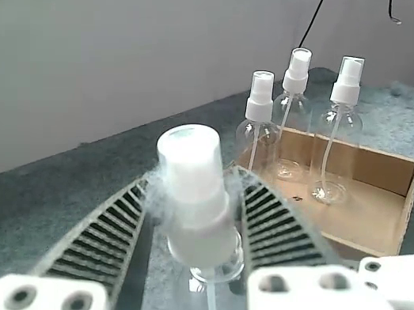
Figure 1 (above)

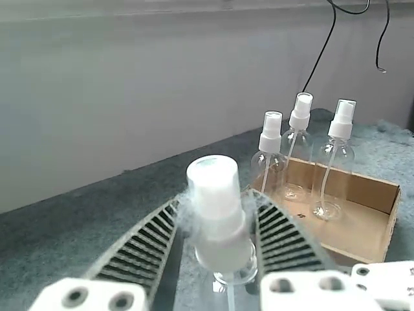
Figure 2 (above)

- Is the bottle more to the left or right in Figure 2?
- Right.
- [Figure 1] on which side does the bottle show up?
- Right.
